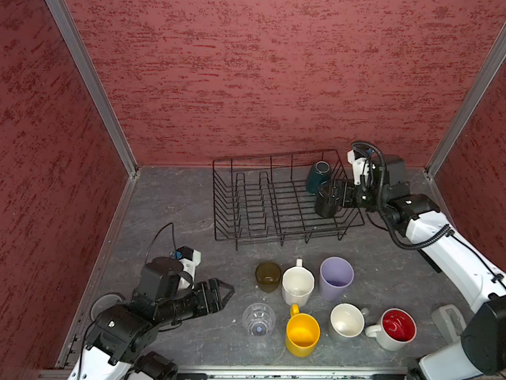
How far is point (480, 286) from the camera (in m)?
0.467
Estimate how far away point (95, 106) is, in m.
1.022
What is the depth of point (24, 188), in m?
0.719
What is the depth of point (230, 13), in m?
0.829
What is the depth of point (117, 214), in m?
1.149
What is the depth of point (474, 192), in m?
1.042
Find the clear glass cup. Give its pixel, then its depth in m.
(259, 319), 0.857 m
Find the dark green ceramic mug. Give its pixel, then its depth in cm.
(321, 172), 105.0 cm
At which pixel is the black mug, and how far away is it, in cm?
(329, 209), 105.7 cm
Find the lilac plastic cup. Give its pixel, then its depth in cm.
(336, 273), 85.1 cm
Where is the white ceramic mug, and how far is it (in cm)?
(298, 282), 88.3 cm
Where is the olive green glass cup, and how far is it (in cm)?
(268, 276), 93.0 cm
